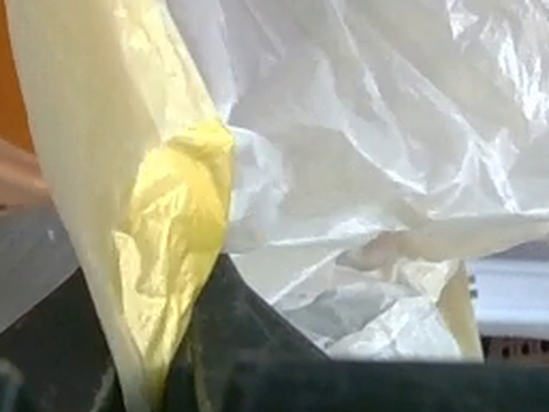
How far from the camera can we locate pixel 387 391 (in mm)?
35

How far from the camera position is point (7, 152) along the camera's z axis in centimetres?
30.7

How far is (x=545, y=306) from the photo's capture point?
0.701 meters

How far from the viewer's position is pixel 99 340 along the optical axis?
0.087 metres
